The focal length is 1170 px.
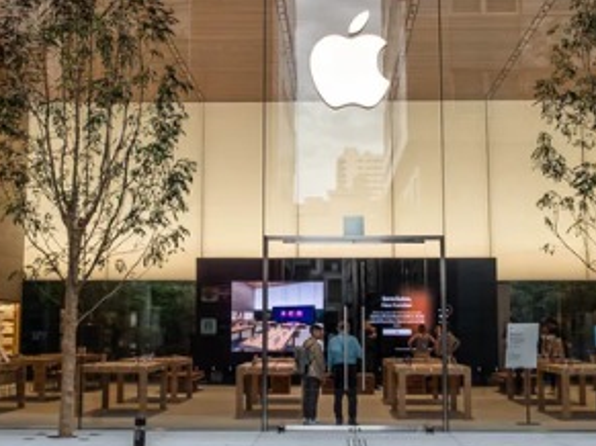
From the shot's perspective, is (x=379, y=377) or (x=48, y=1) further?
(x=379, y=377)

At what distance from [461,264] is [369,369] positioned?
7.50 ft

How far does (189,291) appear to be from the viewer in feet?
57.9

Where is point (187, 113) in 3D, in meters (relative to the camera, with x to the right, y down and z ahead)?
(-1.66, -1.64, 17.39)

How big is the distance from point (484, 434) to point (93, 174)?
6320mm

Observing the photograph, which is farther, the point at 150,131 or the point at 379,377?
the point at 379,377

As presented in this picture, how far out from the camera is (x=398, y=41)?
1752 centimetres

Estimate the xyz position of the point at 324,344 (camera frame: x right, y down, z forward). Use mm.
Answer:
(385, 1745, 17088)

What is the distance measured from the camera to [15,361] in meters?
18.6

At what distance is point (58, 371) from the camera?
63.3ft

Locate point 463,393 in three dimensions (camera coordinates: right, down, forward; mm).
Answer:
(2376, 2430, 16982)

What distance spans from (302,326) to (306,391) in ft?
4.40

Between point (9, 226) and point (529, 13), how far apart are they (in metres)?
8.49

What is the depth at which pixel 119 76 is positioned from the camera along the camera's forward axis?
1570 cm

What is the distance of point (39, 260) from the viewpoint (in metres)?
17.5

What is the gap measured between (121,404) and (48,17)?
5845 millimetres

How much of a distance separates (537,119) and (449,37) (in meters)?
1.82

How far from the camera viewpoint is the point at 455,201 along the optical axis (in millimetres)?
17467

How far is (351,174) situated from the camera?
677 inches

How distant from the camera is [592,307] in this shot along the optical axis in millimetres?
18073
